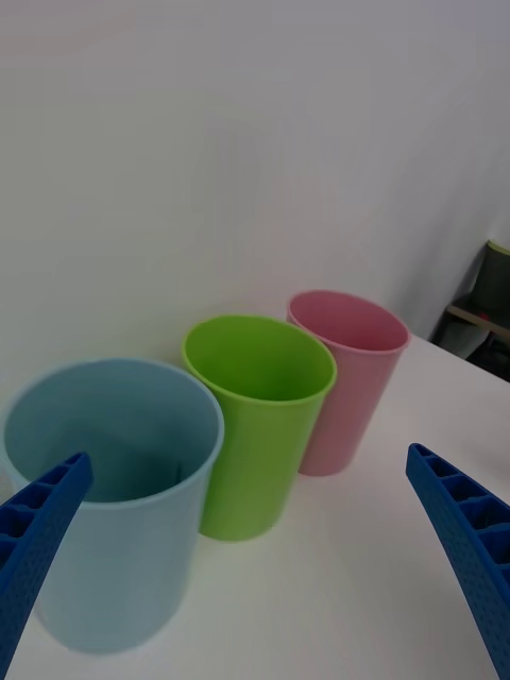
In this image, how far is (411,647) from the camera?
408 millimetres

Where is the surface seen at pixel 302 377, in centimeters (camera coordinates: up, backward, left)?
(-4.2, -49.3, -5.8)

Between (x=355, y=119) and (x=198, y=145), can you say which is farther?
(x=355, y=119)

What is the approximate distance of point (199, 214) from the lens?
50.8cm

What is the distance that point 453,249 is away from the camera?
1188mm

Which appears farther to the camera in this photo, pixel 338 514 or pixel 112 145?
pixel 338 514

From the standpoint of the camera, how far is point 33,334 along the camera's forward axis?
42.9 cm

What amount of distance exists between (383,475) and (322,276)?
1.175 ft

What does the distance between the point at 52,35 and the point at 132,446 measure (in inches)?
14.86

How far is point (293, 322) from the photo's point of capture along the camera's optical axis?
0.498m

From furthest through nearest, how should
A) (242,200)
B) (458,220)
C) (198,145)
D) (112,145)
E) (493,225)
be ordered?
(493,225) > (458,220) > (242,200) > (198,145) > (112,145)

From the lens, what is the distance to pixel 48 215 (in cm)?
38.9

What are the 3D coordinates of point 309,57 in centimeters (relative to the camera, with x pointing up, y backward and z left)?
(35.9, -52.2, -7.1)

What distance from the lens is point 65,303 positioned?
439 millimetres

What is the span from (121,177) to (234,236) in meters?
0.183

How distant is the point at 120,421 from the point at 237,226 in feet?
0.970

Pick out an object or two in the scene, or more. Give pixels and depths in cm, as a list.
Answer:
- blue bin (106, 553): 28.7 cm
- green bin (256, 457): 40.5 cm

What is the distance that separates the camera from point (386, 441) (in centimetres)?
66.0
